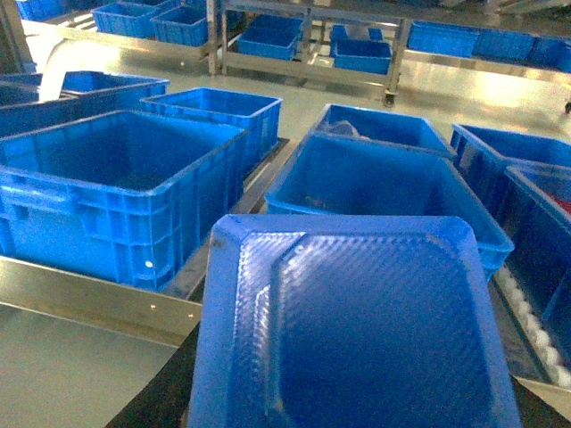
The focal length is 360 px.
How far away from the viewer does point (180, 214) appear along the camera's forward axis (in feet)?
1.772

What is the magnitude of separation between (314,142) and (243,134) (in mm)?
167

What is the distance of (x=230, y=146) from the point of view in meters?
0.717

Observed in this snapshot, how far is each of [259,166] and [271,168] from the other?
50mm

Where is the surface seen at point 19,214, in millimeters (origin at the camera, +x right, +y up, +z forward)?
(-376, 11, 493)

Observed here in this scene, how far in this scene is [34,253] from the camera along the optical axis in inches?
21.15

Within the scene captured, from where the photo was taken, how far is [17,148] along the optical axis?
0.579 meters

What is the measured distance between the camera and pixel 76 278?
1.711ft

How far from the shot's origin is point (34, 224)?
503 mm

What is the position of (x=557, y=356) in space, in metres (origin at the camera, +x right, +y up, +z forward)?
(0.377, -0.192, 0.512)

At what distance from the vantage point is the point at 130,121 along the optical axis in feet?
2.811

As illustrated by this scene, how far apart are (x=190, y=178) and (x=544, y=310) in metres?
0.596

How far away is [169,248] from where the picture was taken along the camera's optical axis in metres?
0.532

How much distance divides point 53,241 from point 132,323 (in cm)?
16.4

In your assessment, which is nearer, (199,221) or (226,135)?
(199,221)

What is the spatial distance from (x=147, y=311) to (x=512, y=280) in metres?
0.659

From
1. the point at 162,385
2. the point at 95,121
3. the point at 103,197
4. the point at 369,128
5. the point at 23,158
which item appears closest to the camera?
the point at 162,385

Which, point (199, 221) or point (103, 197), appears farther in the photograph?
point (199, 221)

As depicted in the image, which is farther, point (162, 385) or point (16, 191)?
point (16, 191)

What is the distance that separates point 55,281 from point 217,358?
584mm

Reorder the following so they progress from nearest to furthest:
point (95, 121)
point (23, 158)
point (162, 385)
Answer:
point (162, 385)
point (23, 158)
point (95, 121)

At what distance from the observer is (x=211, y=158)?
622 millimetres

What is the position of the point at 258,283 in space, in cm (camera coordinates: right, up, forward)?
(-0.7, -1.2, 7.1)
